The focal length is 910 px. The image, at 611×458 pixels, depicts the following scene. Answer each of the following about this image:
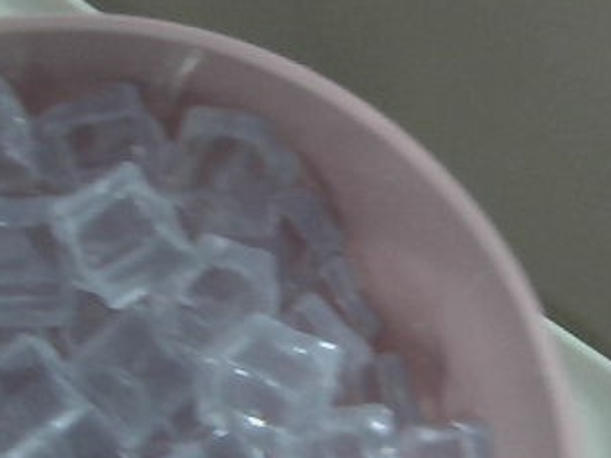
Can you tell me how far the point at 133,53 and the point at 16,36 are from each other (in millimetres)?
22

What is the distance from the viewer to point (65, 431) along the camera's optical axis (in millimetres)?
201

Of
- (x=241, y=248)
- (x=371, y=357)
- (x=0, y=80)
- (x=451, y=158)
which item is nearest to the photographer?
(x=0, y=80)

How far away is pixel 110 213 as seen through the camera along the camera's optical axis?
201mm

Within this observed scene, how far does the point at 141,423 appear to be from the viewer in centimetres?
20.3

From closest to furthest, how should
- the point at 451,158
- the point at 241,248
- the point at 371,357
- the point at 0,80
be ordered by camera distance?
the point at 0,80, the point at 241,248, the point at 371,357, the point at 451,158

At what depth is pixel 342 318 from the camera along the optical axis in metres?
0.233

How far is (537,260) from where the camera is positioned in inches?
11.14

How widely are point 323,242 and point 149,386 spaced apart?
56mm

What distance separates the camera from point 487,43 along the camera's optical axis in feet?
0.932

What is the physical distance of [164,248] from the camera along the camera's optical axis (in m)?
0.205

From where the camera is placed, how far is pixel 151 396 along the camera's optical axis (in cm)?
20.4

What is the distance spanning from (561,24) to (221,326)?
0.154 metres

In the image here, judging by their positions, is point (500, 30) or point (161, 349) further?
point (500, 30)

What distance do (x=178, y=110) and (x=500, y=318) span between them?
0.086 m

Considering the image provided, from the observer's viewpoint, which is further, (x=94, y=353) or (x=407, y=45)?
(x=407, y=45)

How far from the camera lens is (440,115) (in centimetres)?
28.2

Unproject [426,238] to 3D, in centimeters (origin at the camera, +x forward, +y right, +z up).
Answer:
(19.7, 2.6, -0.2)

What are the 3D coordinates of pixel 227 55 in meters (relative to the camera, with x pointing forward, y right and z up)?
(0.176, -0.015, 0.034)

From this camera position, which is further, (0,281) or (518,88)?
(518,88)

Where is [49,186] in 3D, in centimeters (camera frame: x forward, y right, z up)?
(20.1, -5.7, 1.0)

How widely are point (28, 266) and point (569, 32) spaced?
18.3cm

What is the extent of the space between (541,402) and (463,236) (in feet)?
0.166
